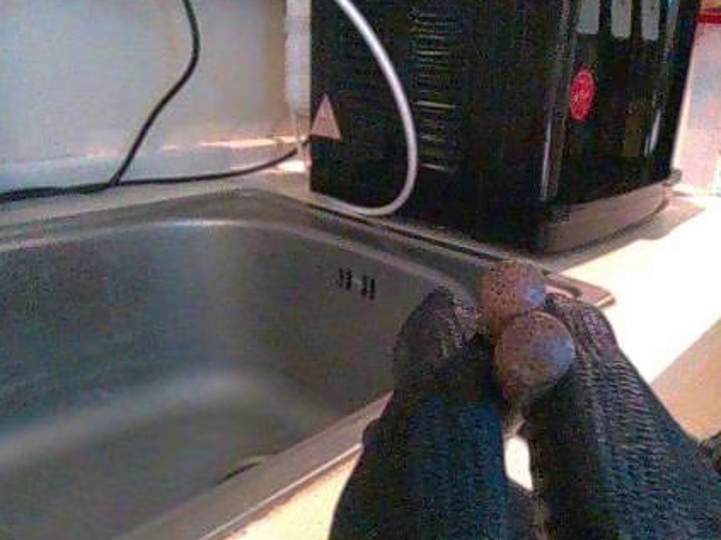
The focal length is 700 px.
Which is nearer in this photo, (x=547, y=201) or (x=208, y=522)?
(x=208, y=522)

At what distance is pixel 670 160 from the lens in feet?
2.295

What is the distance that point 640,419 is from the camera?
0.221ft

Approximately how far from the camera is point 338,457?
28.3 centimetres

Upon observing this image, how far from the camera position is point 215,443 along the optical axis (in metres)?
0.599

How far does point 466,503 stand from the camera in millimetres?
62

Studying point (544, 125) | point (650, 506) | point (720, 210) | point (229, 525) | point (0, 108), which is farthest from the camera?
point (720, 210)

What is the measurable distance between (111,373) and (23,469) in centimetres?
10.0

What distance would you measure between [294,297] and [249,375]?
88mm

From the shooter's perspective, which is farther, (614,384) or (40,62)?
(40,62)

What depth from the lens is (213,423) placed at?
621mm

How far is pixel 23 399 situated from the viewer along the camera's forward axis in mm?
570

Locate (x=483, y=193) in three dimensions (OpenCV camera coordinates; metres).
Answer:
(0.105, -0.065, 0.574)

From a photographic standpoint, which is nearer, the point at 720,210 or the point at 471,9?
the point at 471,9

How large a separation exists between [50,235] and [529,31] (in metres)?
0.405

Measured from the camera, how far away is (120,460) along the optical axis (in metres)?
0.567

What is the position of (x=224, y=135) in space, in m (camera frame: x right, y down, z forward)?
(-0.147, -0.147, 0.774)

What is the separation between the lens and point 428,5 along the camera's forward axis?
56.6 cm

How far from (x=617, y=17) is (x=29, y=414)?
586 millimetres

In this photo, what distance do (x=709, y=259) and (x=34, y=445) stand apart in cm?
58.3

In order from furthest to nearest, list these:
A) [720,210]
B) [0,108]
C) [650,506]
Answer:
[720,210]
[0,108]
[650,506]

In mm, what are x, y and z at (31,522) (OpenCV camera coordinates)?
(-227, 176, 502)

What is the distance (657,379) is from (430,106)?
31.6 centimetres
